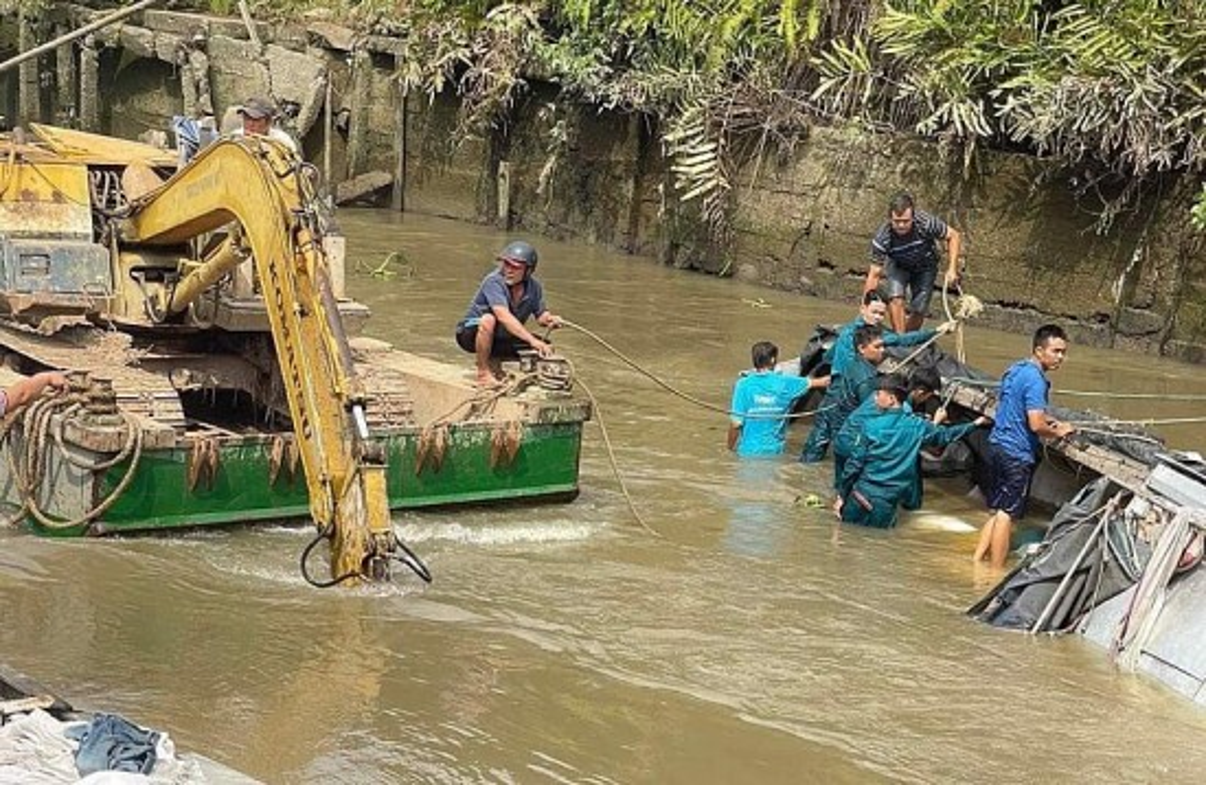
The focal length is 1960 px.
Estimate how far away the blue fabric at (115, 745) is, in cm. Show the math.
Edge pixels: (72, 736), (161, 736)
Physical size ≈ 27.6 cm
Apparent size = 161 − 72 = 89 px
Depth = focal length × physical size ÷ apparent size = 1960 × 27.6 ÷ 89 = 607.8 cm
